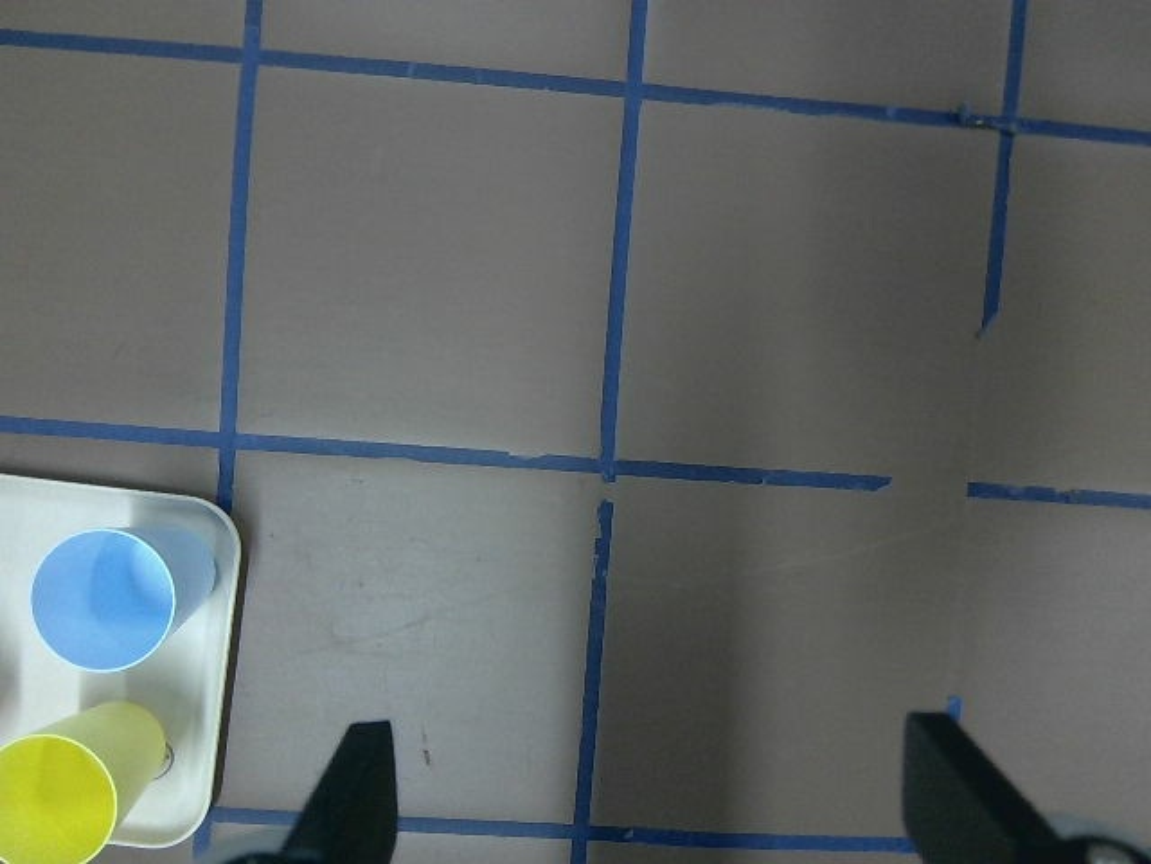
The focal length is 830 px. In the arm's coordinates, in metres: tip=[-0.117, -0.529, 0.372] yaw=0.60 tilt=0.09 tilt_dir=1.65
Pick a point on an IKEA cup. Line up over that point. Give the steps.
IKEA cup: pixel (114, 589)
Where the gripper would land: (574, 508)
Error right in the picture ≈ -0.261 m
Error up in the picture ≈ -0.035 m
Picture right, in the arm's axes = (cos(yaw), sin(yaw)) = (cos(0.60), sin(0.60)) = (0.825, 0.565)
Picture up, in the arm's axes = (-sin(yaw), cos(yaw)) = (-0.565, 0.825)
Move = error right * picture right + error up * picture up = -0.261 * (0.825, 0.565) + (-0.035) * (-0.565, 0.825) = (-0.196, -0.176) m
New position = tip + move = (-0.117, -0.529) + (-0.196, -0.176) = (-0.313, -0.705) m
Length of the move = sqrt((-0.196)^2 + (-0.176)^2) = 0.263 m
Lined up before the move (within 0.02 m)? 0.263 >= 0.02, so no
